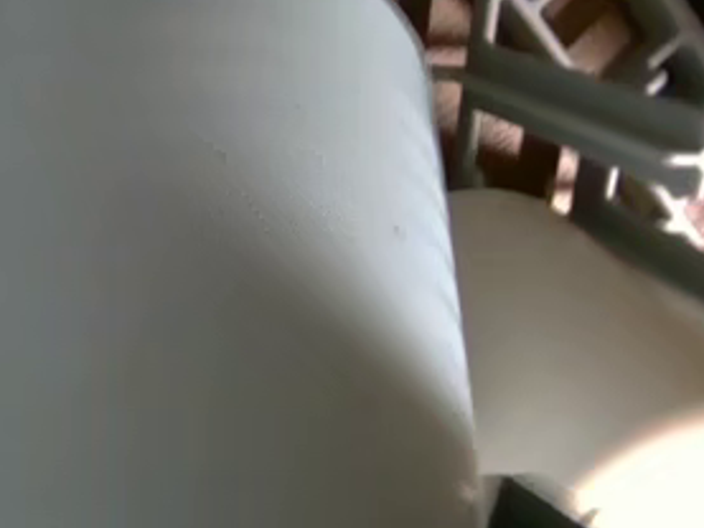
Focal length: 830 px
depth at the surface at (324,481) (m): 0.073
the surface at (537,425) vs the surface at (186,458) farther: surface at (537,425)
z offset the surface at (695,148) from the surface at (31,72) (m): 0.057
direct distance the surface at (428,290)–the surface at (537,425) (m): 0.054
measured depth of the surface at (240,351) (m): 0.074
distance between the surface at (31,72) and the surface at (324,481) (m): 0.052
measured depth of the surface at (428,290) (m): 0.092
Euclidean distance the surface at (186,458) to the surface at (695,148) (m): 0.104
